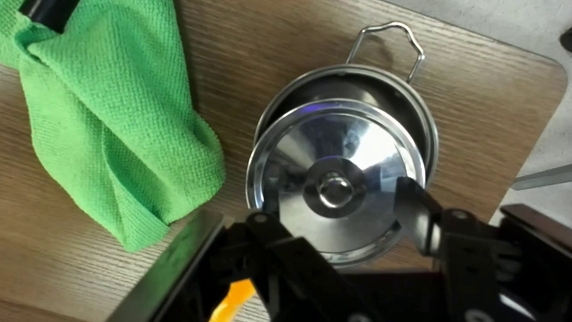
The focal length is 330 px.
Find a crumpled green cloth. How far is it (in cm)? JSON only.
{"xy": [116, 120], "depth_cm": 16.4}
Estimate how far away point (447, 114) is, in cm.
20.0
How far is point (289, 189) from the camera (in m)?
0.180
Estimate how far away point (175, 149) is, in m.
0.172
